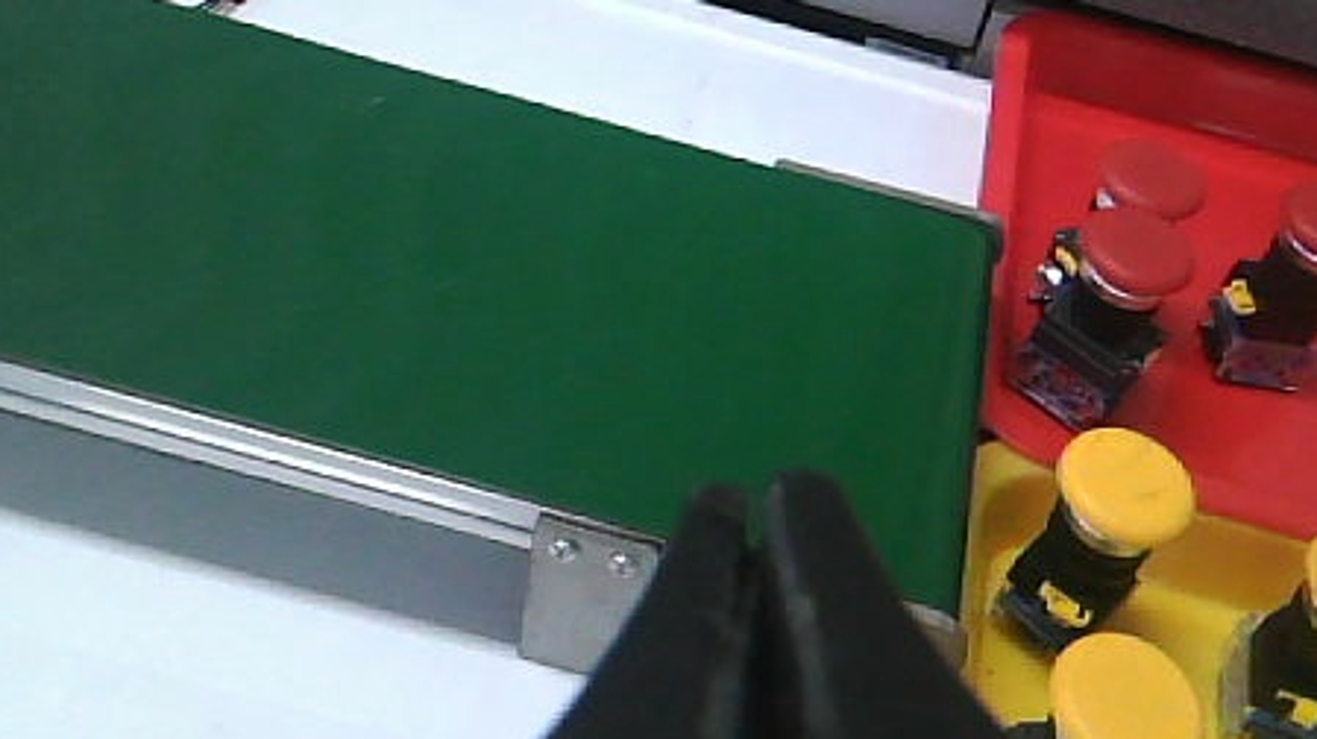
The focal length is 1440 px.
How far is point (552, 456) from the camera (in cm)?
37.7
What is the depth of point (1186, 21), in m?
0.60
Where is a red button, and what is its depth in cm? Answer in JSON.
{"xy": [1145, 174], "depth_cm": 49.2}
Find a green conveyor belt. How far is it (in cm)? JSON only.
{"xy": [95, 183], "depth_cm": 41.8}
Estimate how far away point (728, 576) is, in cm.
9.5
